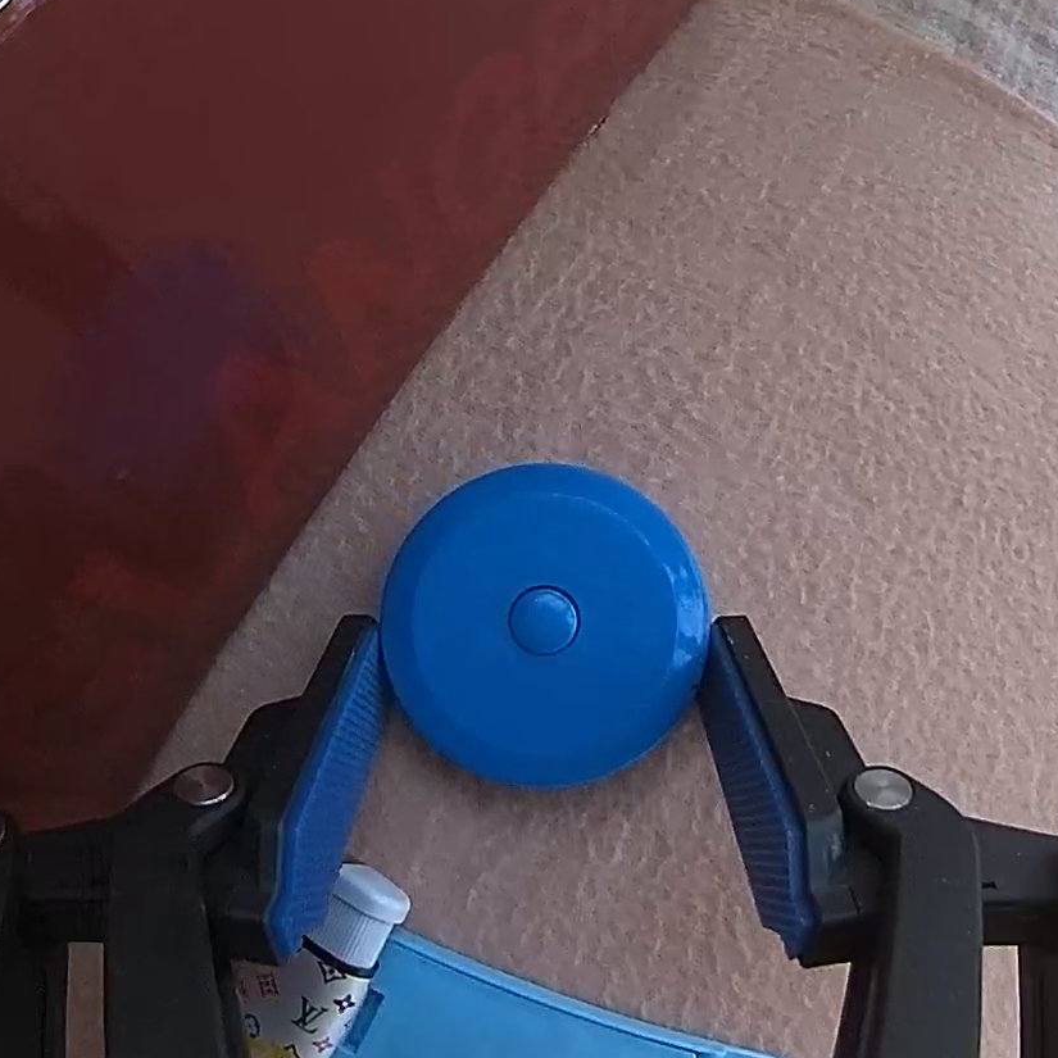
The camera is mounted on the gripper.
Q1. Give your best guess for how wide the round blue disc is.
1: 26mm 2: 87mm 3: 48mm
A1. 3: 48mm

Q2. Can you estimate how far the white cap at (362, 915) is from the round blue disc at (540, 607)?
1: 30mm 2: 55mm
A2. 2: 55mm

